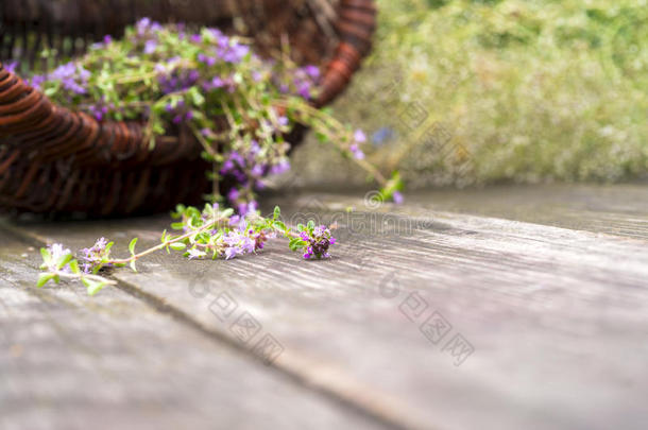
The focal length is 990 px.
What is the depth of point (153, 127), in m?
0.647
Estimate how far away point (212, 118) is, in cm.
69.5
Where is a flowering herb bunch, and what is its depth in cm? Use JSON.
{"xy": [205, 101], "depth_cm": 69.2}
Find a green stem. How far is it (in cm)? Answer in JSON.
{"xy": [167, 243], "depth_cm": 50.4}
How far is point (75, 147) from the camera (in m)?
0.615
